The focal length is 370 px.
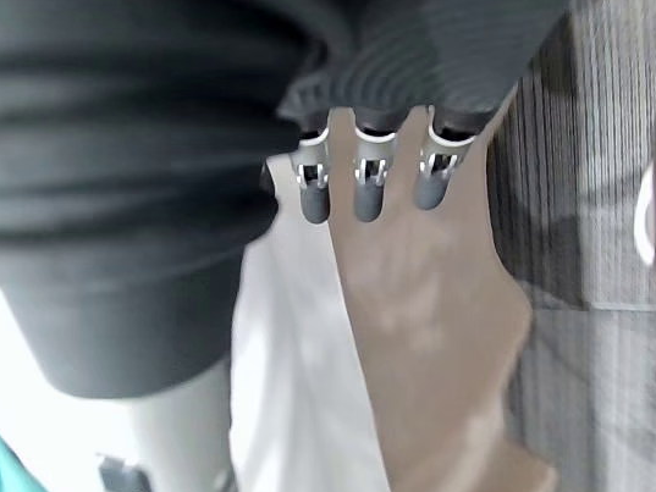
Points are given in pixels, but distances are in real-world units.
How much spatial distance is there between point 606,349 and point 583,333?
0.036 meters

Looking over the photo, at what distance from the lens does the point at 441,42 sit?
68mm

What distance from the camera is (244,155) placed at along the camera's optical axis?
0.186 ft

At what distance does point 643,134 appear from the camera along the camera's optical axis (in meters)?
0.487

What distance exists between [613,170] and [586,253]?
0.375 feet

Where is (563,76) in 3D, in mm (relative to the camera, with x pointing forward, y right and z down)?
(515, 315, -226)

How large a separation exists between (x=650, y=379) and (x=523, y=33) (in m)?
0.655

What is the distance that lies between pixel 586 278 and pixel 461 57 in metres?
0.582

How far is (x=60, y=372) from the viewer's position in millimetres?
59

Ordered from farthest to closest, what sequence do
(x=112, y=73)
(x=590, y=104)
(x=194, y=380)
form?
(x=590, y=104), (x=194, y=380), (x=112, y=73)

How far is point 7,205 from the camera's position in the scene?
0.048 m

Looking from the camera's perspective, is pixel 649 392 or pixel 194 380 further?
pixel 649 392

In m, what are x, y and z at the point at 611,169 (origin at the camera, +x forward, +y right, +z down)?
(0.500, 0.372, -0.100)

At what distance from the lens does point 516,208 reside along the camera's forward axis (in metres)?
0.562

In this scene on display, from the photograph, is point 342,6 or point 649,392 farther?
point 649,392

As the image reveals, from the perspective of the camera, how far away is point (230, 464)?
0.292ft

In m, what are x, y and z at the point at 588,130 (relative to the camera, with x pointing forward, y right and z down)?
(0.507, 0.344, -0.153)

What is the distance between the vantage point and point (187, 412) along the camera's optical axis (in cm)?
6.9

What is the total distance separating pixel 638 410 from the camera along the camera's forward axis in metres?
0.528

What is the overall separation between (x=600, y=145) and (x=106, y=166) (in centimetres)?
60.8

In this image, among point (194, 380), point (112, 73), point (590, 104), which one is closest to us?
point (112, 73)

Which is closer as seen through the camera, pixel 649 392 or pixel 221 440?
pixel 221 440
